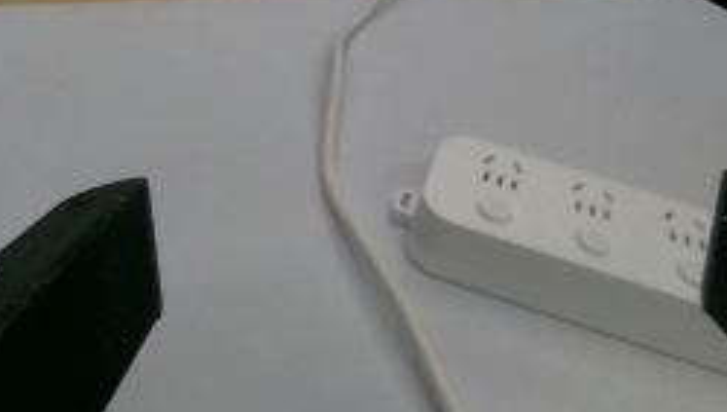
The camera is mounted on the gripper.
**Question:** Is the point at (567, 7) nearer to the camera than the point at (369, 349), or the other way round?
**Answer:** The point at (369, 349).

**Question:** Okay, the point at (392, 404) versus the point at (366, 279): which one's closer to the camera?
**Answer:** The point at (392, 404).

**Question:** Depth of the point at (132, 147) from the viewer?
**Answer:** 30.2 cm.

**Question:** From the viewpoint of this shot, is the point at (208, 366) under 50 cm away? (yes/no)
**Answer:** Yes.

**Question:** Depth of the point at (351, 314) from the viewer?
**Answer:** 24.8 cm.

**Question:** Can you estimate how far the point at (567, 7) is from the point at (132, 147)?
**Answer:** 40.8 cm.

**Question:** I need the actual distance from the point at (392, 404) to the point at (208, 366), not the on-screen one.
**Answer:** 6.4 cm.

